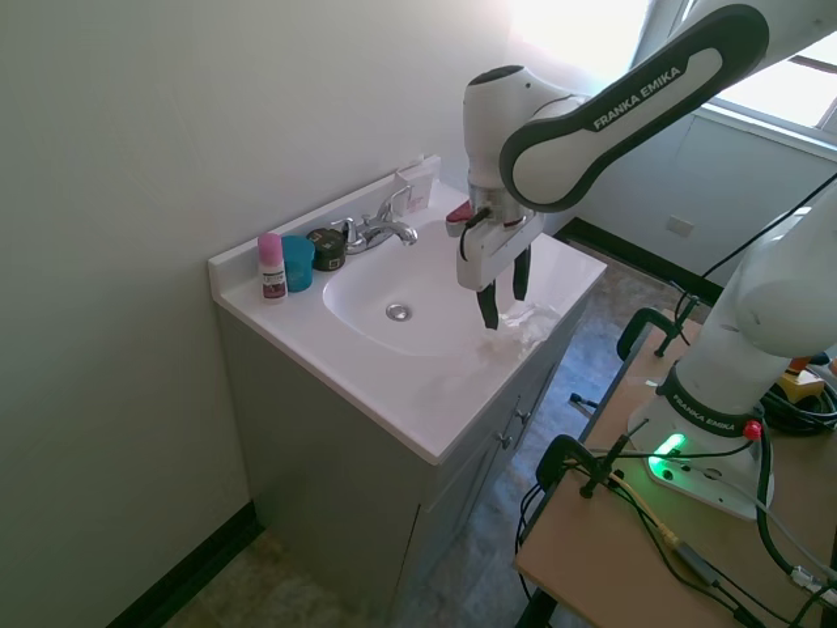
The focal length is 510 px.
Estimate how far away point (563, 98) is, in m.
0.59
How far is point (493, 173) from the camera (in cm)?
64.2
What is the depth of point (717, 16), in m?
0.43
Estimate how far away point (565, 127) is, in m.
0.50
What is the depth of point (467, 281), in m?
0.68
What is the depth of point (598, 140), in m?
0.50
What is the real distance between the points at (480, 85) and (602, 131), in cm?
17.0
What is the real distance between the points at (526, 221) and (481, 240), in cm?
12.5
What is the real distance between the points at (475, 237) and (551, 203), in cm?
13.3
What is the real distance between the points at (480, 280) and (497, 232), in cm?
6.8
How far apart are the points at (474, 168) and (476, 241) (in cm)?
9.5
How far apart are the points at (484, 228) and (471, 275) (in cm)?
6.4
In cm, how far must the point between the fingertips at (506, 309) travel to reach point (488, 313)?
5.9
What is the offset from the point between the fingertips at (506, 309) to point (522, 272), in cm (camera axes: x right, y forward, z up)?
2.3, -0.7, 5.7
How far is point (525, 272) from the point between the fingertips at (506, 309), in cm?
6.4
